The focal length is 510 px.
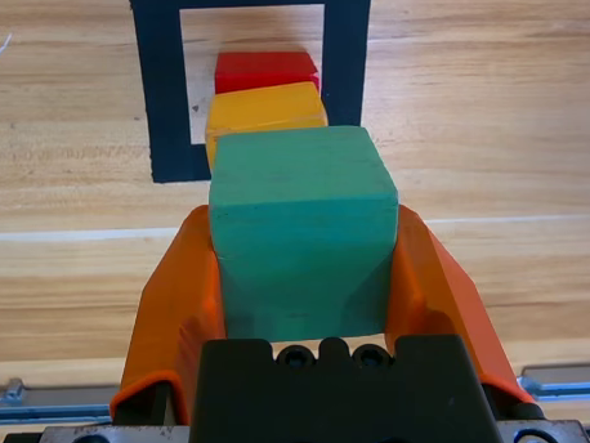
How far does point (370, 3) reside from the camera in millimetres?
215

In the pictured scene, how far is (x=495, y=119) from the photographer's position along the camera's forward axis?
249 mm

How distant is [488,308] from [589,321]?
0.223 ft

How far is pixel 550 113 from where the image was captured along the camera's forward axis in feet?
0.820

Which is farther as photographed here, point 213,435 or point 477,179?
point 477,179

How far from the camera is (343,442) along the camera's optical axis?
0.219 feet

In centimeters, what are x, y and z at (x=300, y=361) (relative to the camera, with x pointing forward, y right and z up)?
(8.7, 0.1, -2.3)

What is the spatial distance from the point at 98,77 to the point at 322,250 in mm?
160

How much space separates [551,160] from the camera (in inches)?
10.37

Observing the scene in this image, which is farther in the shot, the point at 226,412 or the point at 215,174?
the point at 215,174

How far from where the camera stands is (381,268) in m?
0.118

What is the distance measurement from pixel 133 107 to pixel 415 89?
13.2cm

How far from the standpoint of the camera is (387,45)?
22.5 cm

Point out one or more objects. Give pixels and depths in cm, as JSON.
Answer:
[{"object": "green cube", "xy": [302, 229], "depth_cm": 11.1}, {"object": "yellow cube", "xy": [268, 111], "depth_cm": 16.4}, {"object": "red cube", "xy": [266, 70], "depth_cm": 19.4}, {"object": "black tape rectangle", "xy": [155, 75], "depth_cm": 22.3}]

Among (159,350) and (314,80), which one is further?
(314,80)

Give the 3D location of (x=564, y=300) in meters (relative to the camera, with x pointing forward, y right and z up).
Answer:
(0.314, 0.162, -0.047)

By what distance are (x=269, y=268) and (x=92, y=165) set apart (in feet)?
0.531

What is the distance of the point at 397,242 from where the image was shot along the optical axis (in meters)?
0.117
